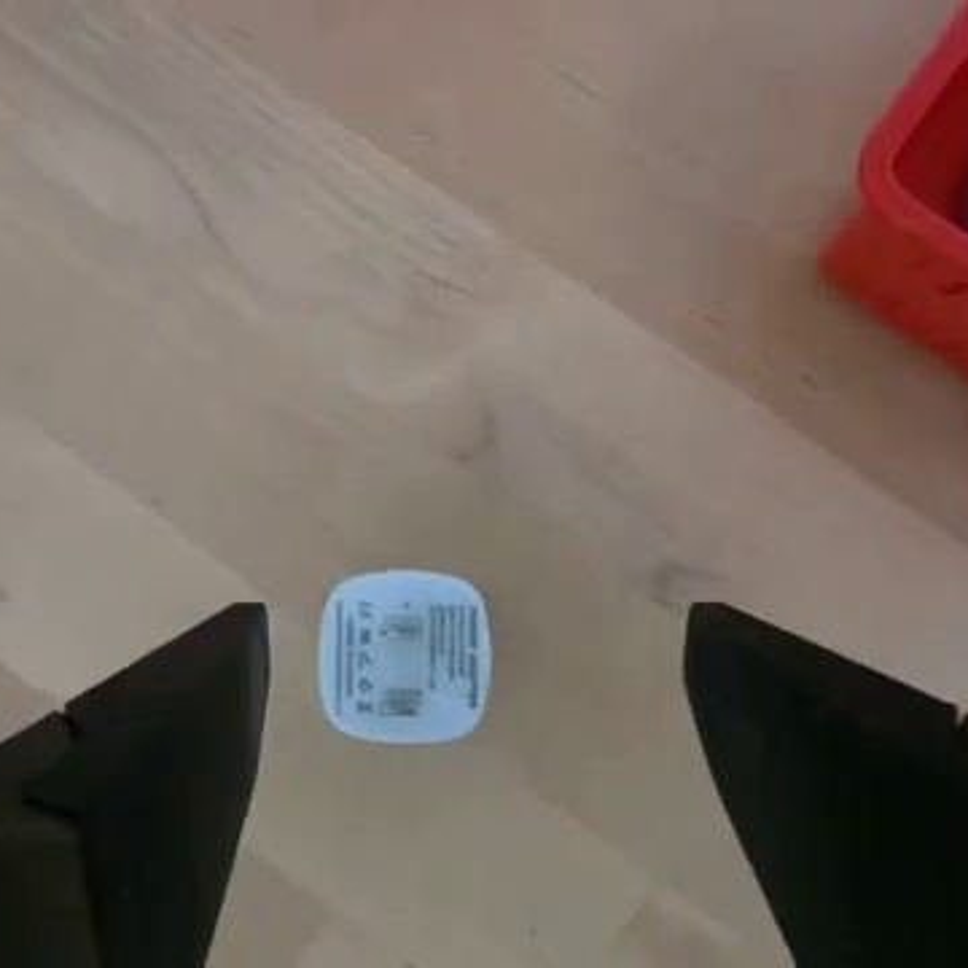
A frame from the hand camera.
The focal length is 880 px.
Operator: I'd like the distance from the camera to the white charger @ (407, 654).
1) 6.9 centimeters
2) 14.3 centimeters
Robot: 2)
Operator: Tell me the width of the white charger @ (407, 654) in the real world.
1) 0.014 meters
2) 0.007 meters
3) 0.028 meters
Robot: 3)
